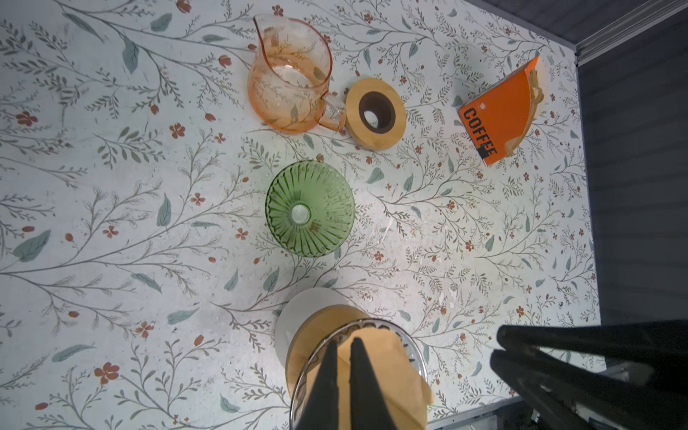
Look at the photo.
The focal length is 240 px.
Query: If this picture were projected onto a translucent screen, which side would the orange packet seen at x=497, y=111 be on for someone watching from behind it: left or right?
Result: left
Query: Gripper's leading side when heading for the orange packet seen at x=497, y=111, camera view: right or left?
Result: right
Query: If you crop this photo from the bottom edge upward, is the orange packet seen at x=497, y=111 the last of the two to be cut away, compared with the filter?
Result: yes
